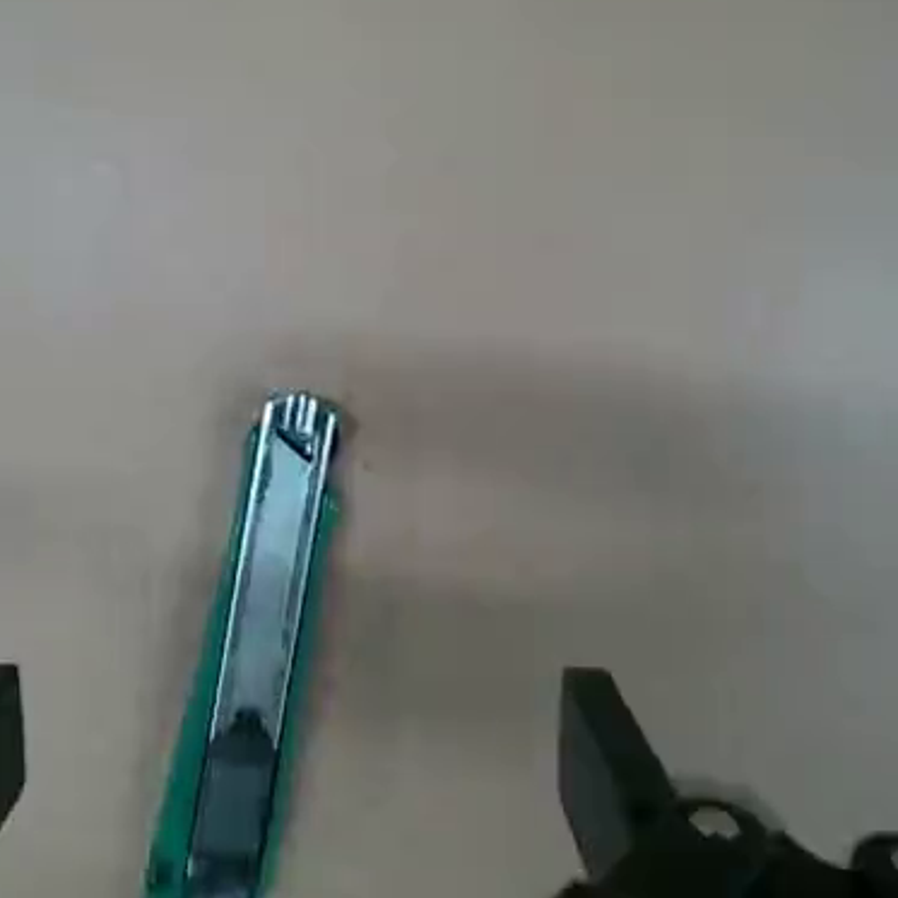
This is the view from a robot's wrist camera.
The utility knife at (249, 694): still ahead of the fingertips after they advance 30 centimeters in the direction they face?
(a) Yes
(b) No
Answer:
b
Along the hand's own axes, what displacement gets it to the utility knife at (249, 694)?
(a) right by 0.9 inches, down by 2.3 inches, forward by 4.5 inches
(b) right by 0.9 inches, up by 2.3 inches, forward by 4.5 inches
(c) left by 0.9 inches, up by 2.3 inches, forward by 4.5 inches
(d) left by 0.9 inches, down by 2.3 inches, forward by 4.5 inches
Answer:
d
